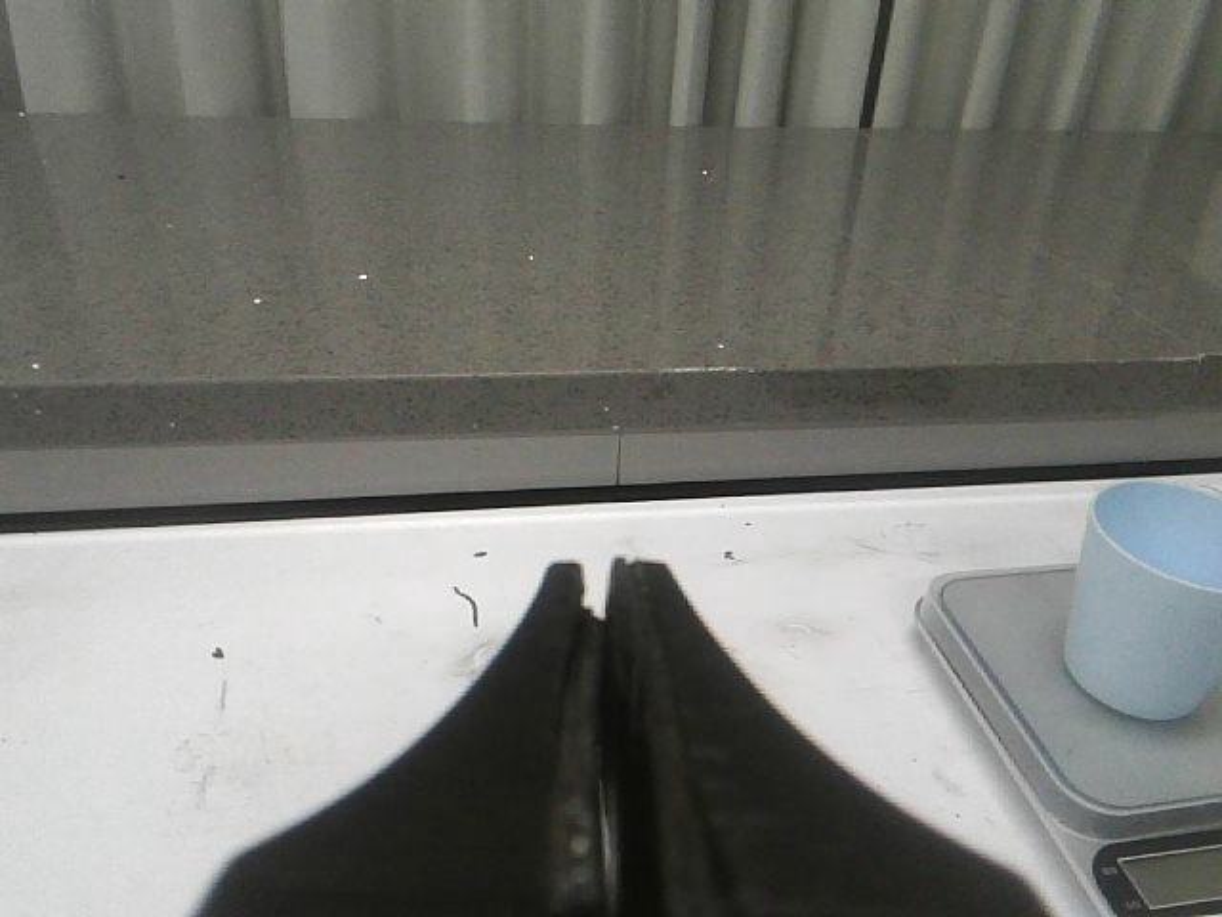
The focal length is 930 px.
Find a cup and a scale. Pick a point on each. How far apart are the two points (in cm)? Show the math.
Cup: pixel (1142, 639), depth: about 38.0 cm
Scale: pixel (1121, 788), depth: about 37.5 cm
Gap in the image plane: about 5.9 cm
Depth gap = 38.0 - 37.5 = 0.5 cm
Distance = sqrt(gap in the image plane^2 + depth gap^2) = sqrt(5.9^2 + 0.5^2) = 5.9 cm
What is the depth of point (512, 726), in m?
0.081
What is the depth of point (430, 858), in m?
0.060
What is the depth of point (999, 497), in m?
0.620
